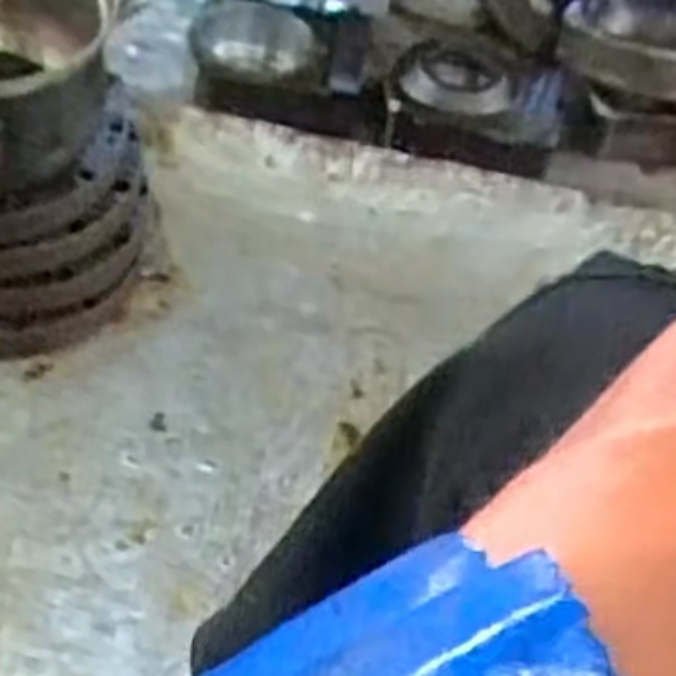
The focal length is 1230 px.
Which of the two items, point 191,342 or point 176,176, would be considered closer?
point 191,342

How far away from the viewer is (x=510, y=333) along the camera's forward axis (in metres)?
0.416

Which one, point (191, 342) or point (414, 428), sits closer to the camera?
point (414, 428)

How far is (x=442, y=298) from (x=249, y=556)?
0.373 m

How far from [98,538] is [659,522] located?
74.9cm

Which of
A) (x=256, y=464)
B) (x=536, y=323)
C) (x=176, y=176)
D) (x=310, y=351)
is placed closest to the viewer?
(x=536, y=323)

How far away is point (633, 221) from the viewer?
1.296 m

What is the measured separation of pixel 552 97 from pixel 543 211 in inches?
8.53

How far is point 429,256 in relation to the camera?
1.257 meters

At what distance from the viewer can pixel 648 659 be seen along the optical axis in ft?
0.904

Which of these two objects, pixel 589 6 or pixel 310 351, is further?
pixel 589 6

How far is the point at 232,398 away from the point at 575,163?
0.577m

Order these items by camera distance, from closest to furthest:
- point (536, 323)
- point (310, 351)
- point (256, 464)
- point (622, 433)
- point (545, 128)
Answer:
point (622, 433), point (536, 323), point (256, 464), point (310, 351), point (545, 128)

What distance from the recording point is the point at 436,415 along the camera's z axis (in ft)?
1.404

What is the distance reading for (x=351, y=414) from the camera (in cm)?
112.2

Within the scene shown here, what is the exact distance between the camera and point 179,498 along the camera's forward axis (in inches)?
39.68

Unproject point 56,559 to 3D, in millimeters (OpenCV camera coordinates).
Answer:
(-219, 173, 939)

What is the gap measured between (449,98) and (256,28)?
0.824ft

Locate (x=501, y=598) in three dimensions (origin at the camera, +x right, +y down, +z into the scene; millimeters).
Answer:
(29, 47, 222)

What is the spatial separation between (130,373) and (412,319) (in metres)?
0.293

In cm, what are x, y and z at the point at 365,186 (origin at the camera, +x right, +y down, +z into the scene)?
(2.7, -15.7, 128.5)

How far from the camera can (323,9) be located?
1595 mm

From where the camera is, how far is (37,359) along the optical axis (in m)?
1.083
